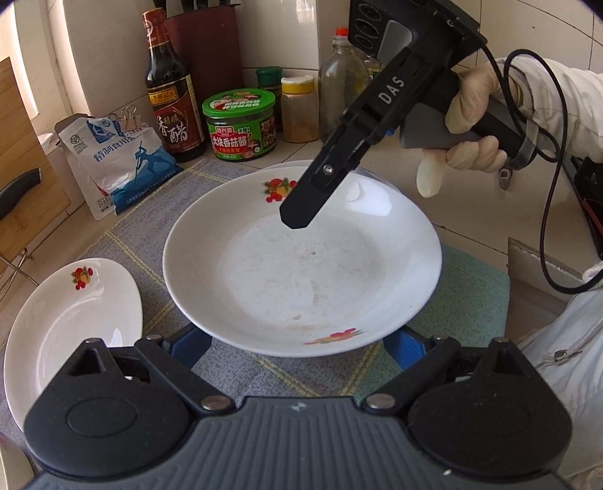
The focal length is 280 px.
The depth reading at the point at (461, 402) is 53 millimetres.
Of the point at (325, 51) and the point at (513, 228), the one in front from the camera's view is the point at (513, 228).
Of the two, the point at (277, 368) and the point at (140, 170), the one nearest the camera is the point at (277, 368).
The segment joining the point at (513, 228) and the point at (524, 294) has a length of 119 millimetres.
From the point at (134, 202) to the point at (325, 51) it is 356 millimetres.
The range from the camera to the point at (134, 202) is 332 millimetres.
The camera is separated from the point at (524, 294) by 305 millimetres.
